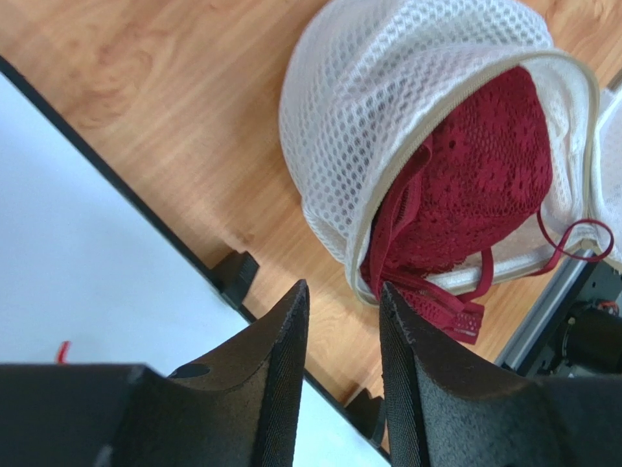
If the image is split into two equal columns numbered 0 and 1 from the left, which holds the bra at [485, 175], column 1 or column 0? column 1
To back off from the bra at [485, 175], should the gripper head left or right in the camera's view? left
